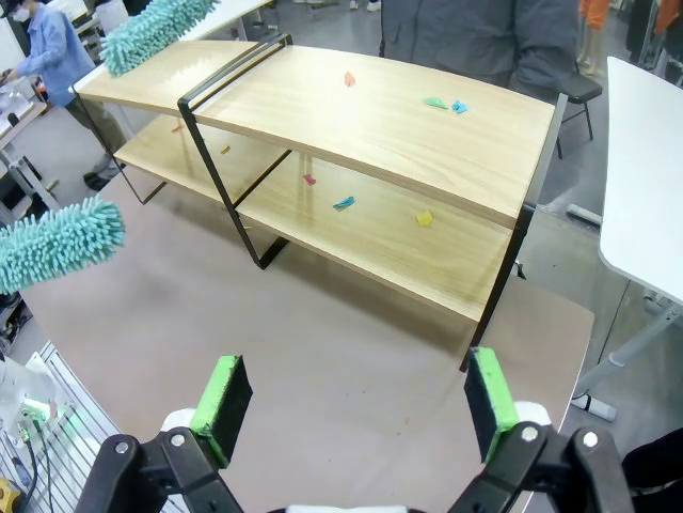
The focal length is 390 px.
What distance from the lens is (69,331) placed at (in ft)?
2.208

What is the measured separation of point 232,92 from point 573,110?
8.871ft

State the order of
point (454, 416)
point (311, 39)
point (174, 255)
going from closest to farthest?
point (454, 416), point (174, 255), point (311, 39)

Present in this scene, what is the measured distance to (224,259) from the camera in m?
0.735

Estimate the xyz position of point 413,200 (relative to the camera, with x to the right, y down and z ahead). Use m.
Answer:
(0.104, -0.092, 0.552)

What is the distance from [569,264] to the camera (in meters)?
1.542

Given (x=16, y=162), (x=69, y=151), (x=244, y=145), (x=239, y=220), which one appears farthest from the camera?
(x=69, y=151)

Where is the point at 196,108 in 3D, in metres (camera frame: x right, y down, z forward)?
(-0.182, -0.194, 0.435)

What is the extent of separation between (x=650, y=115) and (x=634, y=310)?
2.819 feet

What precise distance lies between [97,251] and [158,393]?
0.852 feet

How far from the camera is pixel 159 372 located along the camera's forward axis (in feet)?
2.000

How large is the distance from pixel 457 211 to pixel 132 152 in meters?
0.667

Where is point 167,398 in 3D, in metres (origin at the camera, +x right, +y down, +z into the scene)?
(-0.296, 0.228, 0.580)

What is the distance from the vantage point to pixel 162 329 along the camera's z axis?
0.659m

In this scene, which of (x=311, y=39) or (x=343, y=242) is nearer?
(x=343, y=242)

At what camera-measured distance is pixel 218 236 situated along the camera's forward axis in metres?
0.770

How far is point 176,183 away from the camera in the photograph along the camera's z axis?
0.642m

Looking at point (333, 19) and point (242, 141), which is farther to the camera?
point (333, 19)

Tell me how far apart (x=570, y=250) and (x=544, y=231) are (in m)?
0.158

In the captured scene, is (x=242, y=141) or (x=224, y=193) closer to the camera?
(x=224, y=193)

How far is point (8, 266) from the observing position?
0.457m

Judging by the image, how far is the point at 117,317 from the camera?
0.683 meters

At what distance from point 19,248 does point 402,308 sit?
0.645 m
